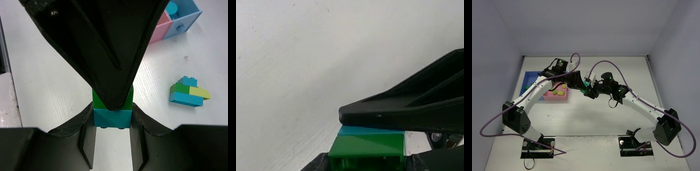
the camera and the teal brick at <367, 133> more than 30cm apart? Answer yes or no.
no
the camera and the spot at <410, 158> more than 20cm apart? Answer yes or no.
no
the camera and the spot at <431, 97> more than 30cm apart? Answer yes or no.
no
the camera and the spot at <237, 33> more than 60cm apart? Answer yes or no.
no
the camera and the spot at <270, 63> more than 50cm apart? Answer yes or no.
no
